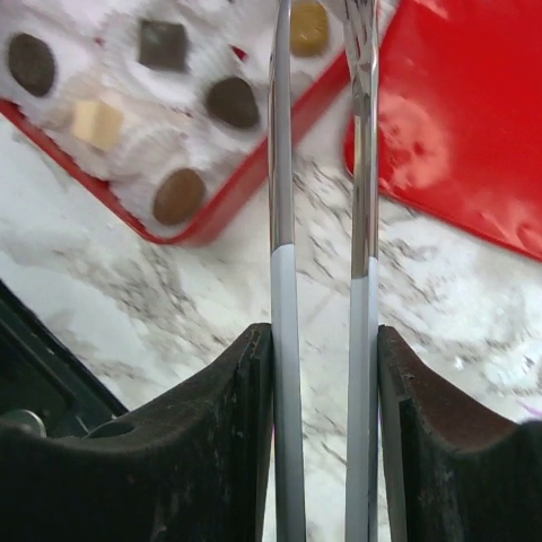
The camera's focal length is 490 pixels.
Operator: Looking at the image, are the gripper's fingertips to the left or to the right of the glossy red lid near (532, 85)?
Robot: left
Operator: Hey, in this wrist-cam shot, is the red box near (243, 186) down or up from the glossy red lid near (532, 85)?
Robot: down
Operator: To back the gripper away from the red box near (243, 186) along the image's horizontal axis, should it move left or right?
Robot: right
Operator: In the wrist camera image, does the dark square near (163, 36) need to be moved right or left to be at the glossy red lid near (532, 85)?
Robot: right
